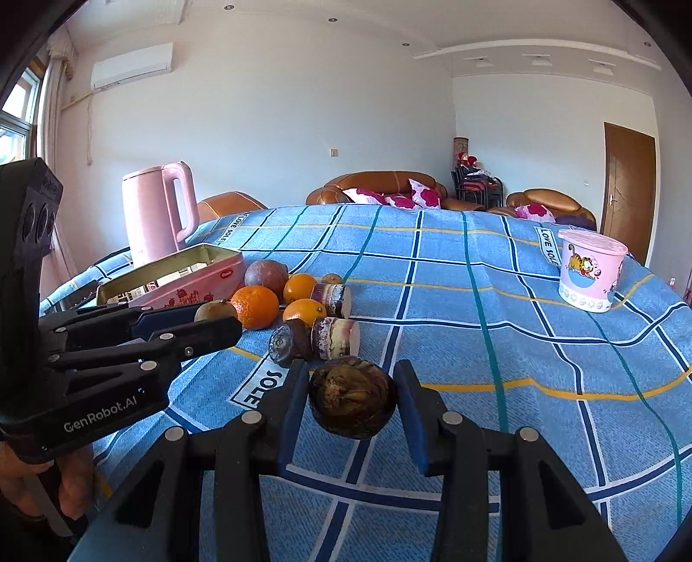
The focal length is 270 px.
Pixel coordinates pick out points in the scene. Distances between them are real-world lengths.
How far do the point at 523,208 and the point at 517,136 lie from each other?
4.603ft

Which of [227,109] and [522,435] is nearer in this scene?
[522,435]

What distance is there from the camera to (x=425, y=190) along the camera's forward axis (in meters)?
2.937

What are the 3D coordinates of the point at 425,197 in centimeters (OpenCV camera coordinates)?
(89.2, -117.1, 286.9)

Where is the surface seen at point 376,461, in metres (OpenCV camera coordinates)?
(0.014, 0.085, 0.118)

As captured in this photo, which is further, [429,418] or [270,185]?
[270,185]

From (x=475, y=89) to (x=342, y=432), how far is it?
5.015 metres

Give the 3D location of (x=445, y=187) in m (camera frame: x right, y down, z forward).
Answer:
(1.488, -1.710, 3.675)

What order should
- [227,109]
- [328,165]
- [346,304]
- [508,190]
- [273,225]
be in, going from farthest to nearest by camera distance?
[508,190] → [328,165] → [227,109] → [273,225] → [346,304]

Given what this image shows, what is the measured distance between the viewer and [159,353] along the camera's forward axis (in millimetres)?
89

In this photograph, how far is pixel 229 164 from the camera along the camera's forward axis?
2.045 m

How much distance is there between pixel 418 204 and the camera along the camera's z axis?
107.30 inches

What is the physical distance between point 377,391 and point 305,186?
2.795 meters

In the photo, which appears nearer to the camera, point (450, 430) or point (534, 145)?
point (450, 430)

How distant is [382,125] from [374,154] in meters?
0.455

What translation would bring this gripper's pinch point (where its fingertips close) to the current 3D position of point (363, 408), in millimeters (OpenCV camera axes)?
(5, 8, -30)

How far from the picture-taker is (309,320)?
0.202 meters

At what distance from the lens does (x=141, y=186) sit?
376 millimetres

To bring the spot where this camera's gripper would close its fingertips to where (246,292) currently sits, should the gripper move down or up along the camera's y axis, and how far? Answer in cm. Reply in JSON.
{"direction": "up", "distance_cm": 4.1}

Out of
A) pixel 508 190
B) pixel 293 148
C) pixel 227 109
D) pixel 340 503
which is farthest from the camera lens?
pixel 508 190

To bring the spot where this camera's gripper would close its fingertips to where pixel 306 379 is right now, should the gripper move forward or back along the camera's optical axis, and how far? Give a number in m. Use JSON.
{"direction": "back", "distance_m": 0.021}

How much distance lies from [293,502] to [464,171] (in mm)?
4213

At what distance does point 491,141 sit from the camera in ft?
10.626

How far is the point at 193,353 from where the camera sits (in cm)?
11.2

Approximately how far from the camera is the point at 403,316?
245mm

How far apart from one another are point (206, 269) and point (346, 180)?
2.639 meters

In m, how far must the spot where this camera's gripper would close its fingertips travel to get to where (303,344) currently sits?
0.061
